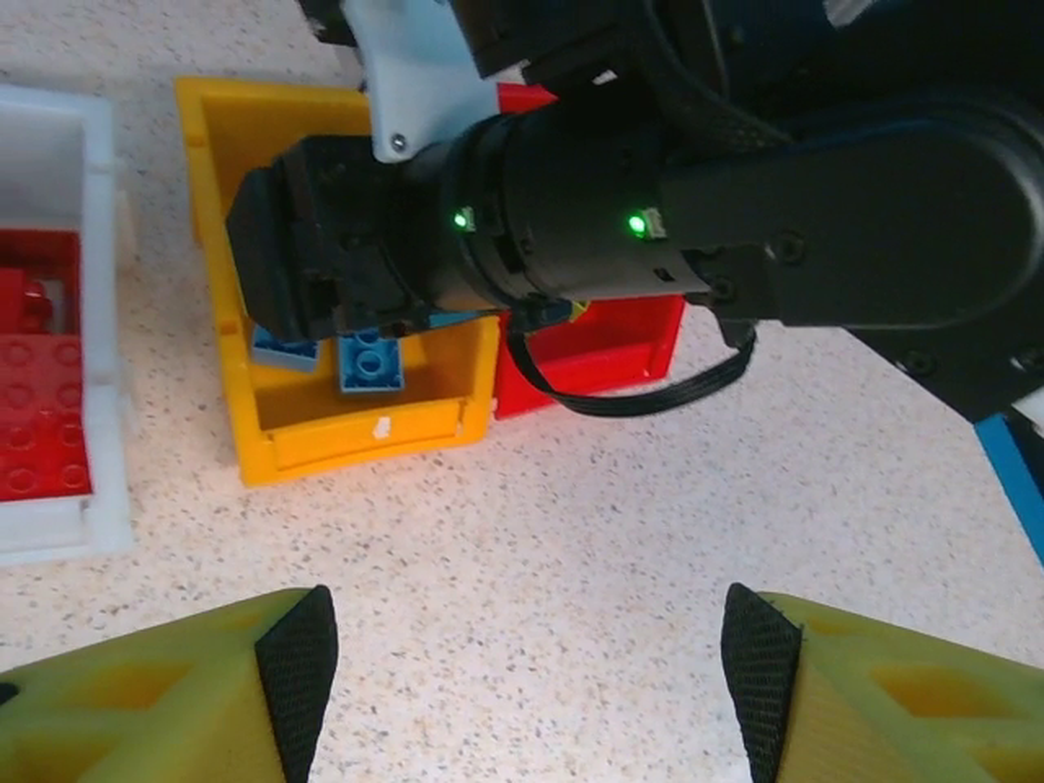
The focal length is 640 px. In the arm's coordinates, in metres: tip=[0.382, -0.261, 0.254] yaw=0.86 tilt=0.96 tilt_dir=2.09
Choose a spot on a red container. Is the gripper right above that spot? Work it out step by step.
Red container: pixel (612, 351)
Going straight down, the gripper lands at: (309, 650)
Offset right in the image ≈ 0.139 m
Offset up in the image ≈ 0.162 m
Image right, in the arm's axes = (cos(yaw), sin(yaw)) = (cos(0.86), sin(0.86)) = (0.652, 0.758)
Image up, in the arm's axes = (-sin(yaw), cos(yaw)) = (-0.758, 0.652)
Move = offset right * image right + offset up * image up = 0.139 * (0.652, 0.758) + 0.162 * (-0.758, 0.652) = (-0.032, 0.211) m
Goal = tip + move = (0.382, -0.261) + (-0.032, 0.211) = (0.350, -0.050) m
Length of the move = sqrt((-0.032)^2 + 0.211^2) = 0.213 m
Lined up (within 0.02 m)? 0.213 >= 0.02, so no
